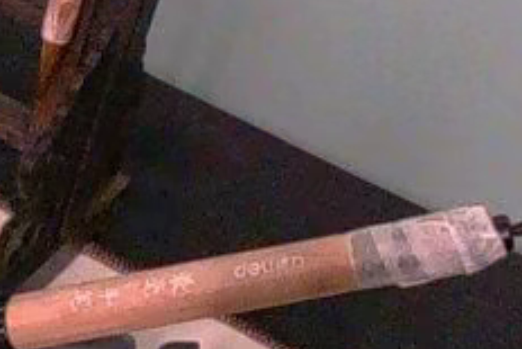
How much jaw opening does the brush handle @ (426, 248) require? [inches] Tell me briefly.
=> For the brush handle @ (426, 248), the width is 0.5 in.
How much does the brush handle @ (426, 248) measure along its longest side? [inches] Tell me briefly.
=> Judging from the image, the brush handle @ (426, 248) is about 4.5 in long.
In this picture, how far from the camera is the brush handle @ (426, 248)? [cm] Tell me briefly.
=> From the viewpoint of this photo, the brush handle @ (426, 248) is 19.7 cm away.
